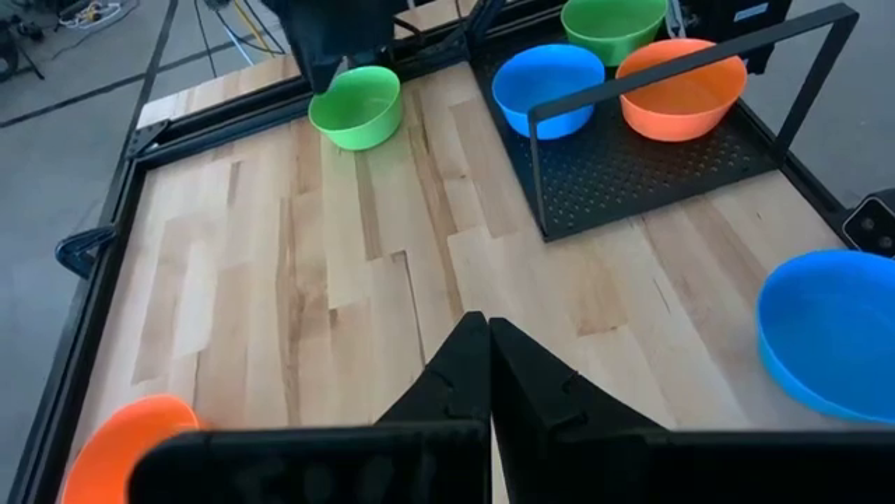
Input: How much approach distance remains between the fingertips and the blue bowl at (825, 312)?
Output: 20.9 cm
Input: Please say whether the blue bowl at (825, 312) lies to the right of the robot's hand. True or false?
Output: True
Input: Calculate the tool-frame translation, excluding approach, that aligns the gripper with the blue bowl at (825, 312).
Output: 27.3 cm to the right, 10.1 cm down
